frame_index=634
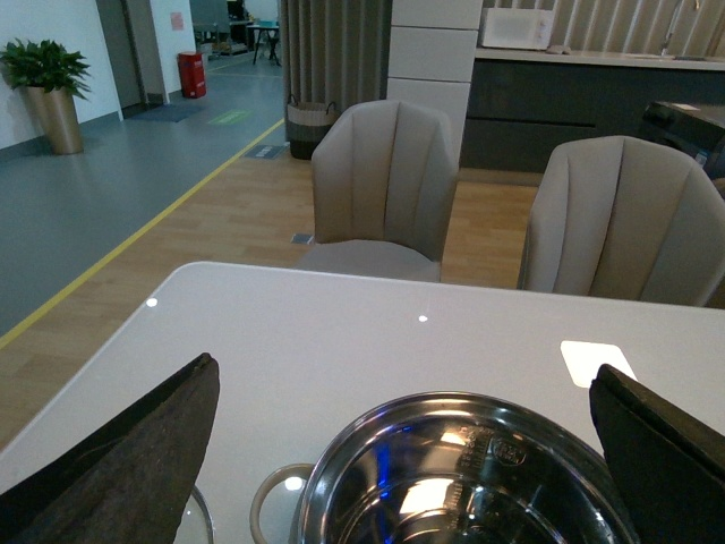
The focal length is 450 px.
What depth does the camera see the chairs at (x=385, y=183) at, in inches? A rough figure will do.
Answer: 58 inches
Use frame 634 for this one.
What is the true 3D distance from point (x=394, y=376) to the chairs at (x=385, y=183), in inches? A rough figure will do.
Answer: 38 inches
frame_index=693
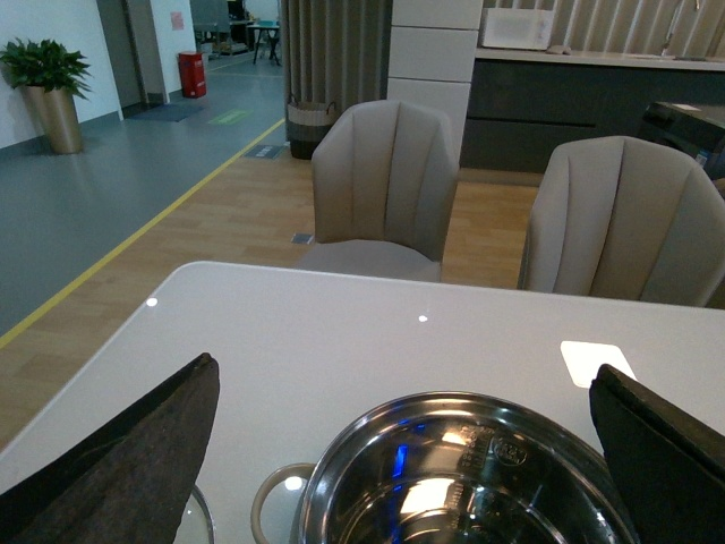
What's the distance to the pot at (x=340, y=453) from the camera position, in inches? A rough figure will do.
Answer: 13 inches
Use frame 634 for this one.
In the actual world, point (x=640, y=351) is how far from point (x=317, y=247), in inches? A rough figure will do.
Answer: 43 inches
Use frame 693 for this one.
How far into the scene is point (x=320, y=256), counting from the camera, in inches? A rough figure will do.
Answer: 59 inches
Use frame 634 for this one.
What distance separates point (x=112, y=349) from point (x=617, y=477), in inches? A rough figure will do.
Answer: 27 inches
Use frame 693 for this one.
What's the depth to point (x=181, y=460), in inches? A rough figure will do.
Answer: 3 inches
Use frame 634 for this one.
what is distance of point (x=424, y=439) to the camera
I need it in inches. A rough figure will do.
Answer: 15 inches
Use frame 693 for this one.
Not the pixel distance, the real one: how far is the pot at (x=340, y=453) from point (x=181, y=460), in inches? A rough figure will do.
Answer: 11 inches
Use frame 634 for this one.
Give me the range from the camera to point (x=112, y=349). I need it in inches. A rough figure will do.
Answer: 25 inches
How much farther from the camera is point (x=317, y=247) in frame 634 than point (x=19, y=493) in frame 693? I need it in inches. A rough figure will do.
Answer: 59 inches
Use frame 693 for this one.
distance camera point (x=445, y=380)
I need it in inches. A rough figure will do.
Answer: 24 inches
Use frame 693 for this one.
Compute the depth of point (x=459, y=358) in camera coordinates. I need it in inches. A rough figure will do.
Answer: 25 inches
